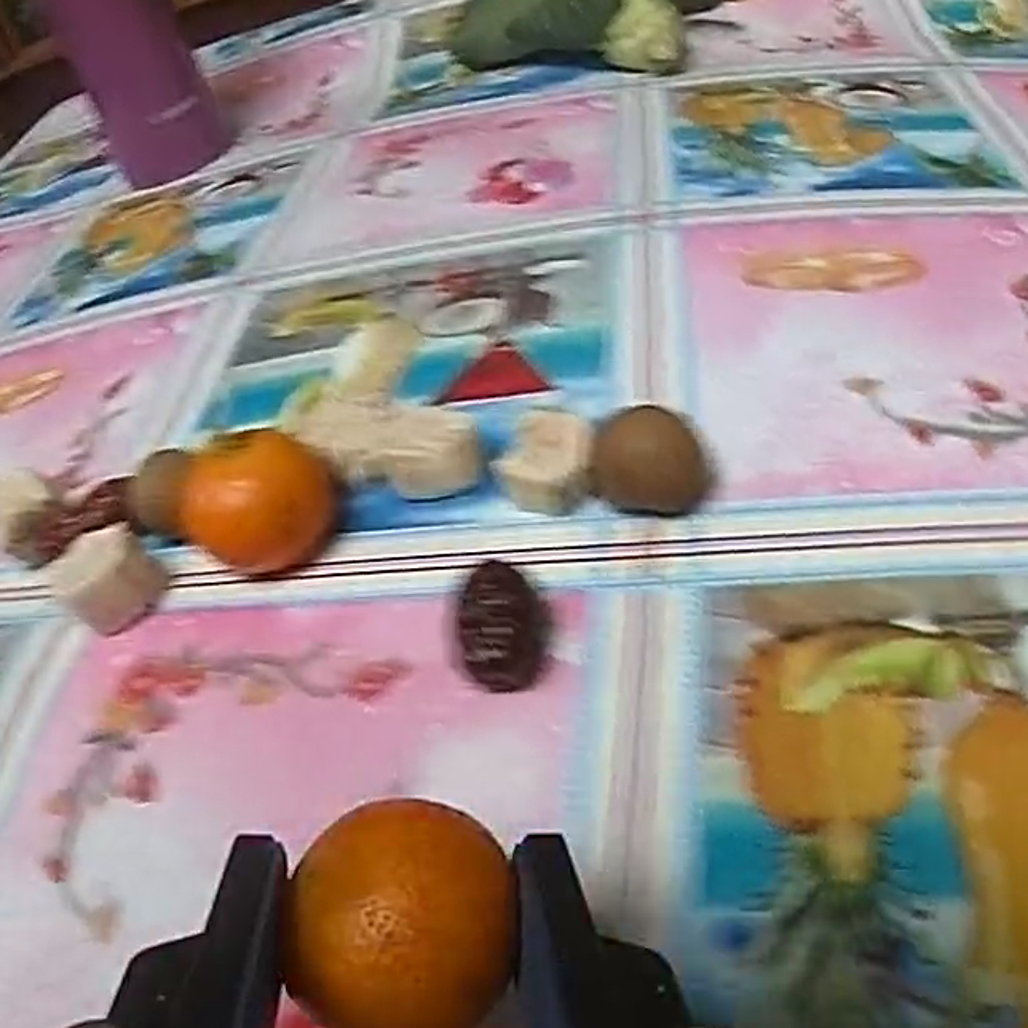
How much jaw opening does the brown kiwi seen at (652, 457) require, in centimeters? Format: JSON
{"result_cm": 2.8}
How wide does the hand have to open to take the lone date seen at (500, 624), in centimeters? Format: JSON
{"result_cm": 2.0}
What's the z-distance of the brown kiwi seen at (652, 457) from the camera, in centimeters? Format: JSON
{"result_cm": 19.6}
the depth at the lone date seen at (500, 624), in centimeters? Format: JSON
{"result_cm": 18.1}
